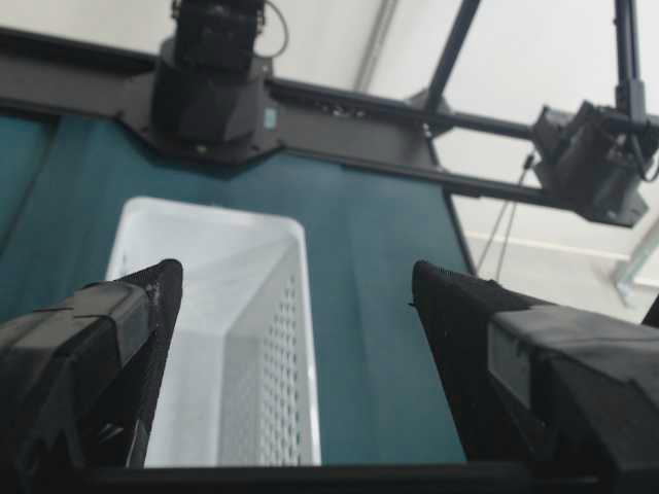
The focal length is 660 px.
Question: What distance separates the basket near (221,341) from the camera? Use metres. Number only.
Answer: 0.58

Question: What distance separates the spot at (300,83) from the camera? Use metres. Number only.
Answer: 0.94

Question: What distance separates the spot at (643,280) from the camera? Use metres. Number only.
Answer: 1.97

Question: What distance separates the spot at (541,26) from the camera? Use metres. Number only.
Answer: 1.48

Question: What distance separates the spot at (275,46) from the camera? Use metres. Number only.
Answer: 1.41

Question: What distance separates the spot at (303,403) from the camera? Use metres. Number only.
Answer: 0.42

